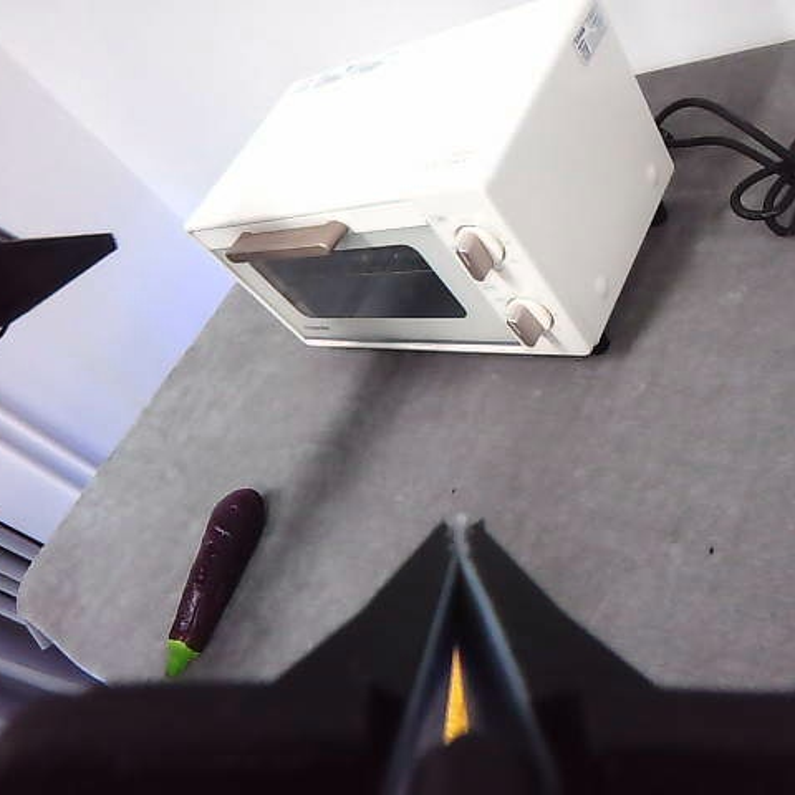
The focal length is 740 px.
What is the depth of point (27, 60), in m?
1.259
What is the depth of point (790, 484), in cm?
46.1
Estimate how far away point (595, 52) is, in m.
0.535
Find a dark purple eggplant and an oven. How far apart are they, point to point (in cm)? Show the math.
Dark purple eggplant: at (216, 572), depth ≈ 64.7 cm
Oven: at (452, 199), depth ≈ 46.1 cm
Gap in the image plane ≈ 34.4 cm
Depth gap = 64.7 - 46.1 = 18.6 cm
Distance = √(gap in the image plane² + depth gap²) = √(34.4² + 18.6²) = 39.1 cm
